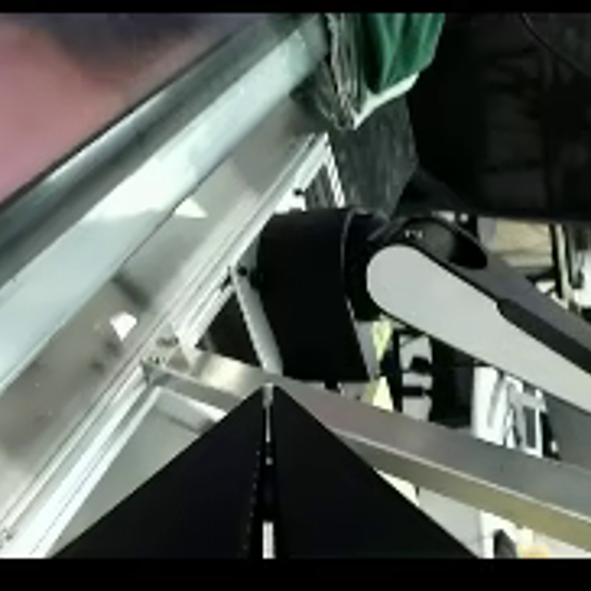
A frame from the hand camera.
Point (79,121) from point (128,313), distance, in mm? 122 mm
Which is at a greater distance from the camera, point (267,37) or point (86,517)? Point (267,37)
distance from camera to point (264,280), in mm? 610 mm
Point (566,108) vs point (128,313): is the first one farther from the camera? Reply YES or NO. YES
